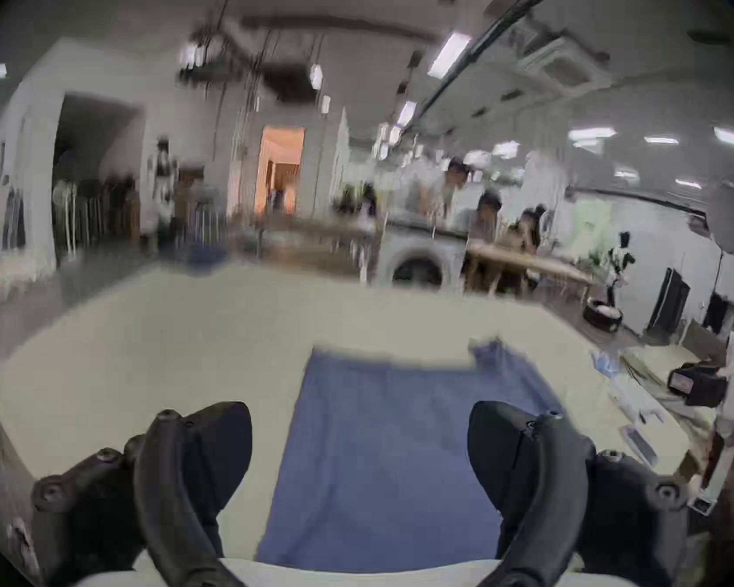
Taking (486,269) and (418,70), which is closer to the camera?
(486,269)

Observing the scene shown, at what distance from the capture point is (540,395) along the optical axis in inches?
19.88

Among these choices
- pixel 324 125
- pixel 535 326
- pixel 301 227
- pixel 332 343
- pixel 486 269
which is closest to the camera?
pixel 332 343

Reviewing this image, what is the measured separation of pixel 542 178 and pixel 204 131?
8668mm

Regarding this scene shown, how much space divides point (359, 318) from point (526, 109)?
24.887 ft

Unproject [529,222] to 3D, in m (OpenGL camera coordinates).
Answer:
(1.741, 0.739, -2.243)

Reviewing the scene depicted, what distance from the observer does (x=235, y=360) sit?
492mm

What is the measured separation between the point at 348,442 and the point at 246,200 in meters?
6.792

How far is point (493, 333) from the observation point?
0.861 meters

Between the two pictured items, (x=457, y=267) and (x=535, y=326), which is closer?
(x=535, y=326)

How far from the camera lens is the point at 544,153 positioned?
4.986 m

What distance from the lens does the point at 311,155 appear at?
559.9cm

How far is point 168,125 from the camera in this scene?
3075 millimetres

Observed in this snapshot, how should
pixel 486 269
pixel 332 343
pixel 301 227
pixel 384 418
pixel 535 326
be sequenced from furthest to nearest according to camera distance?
pixel 486 269
pixel 301 227
pixel 535 326
pixel 332 343
pixel 384 418

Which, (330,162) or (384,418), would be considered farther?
(330,162)

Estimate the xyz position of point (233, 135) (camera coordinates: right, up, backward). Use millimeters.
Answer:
(-3093, 3700, -4553)

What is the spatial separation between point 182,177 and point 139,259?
2.443m

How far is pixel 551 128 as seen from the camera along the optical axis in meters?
4.668

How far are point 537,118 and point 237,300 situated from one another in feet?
27.367

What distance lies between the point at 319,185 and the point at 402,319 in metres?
5.960

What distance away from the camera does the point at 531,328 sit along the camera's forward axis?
95.8 cm

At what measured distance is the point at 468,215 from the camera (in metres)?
2.343

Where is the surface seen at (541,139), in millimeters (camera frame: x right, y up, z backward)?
(4814, 4136, -4875)
